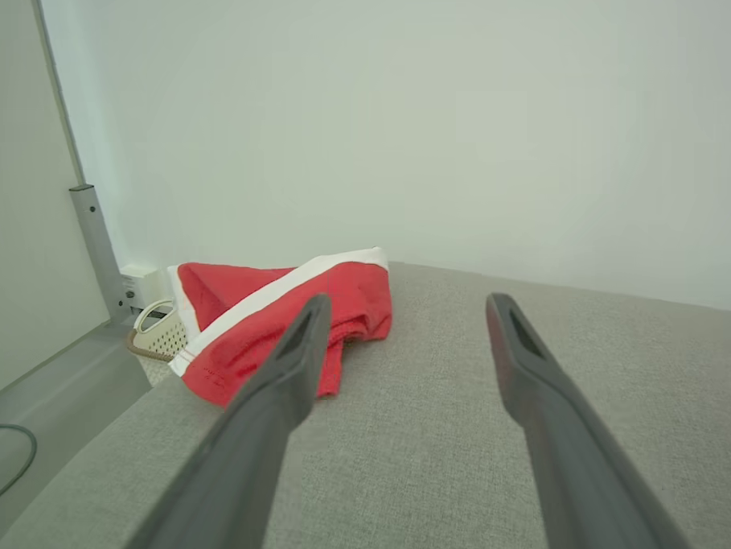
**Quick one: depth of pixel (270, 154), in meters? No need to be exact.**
0.74 m

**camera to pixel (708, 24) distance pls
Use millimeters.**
444 mm

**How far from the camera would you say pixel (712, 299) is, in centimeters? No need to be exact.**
55 cm

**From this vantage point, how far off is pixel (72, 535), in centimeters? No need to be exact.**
23 cm

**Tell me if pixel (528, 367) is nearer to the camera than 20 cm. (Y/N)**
Y

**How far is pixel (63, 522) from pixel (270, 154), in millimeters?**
622 mm

